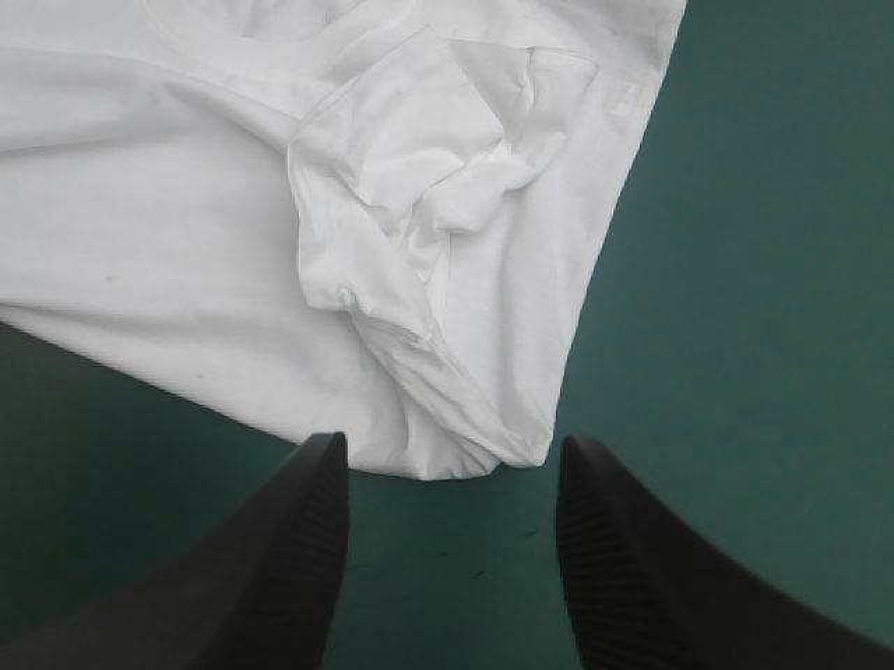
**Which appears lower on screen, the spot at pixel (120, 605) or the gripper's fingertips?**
The spot at pixel (120, 605) is lower in the camera image.

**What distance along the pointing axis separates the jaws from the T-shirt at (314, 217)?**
Around 24 cm forward.

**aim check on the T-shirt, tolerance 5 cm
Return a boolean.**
False

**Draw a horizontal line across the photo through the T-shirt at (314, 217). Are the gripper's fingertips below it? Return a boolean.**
True.

